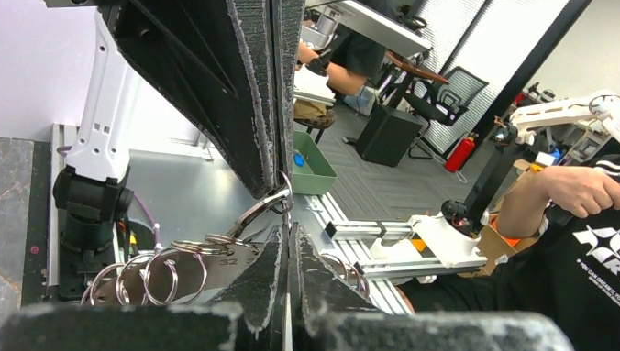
Ranking the spot at column 238, row 296 and the spot at column 127, row 217 by depth, the farther comes out as the spot at column 127, row 217.
Going straight from the spot at column 149, row 153 to the spot at column 127, row 217 covers 206 millimeters.
The depth of the spot at column 119, row 44 is 138 millimeters.
The camera sees the spot at column 419, row 311 at a depth of 863 millimeters.
Measured from the camera, the farther of the spot at column 95, row 134 and the spot at column 149, row 153 is the spot at column 149, row 153.
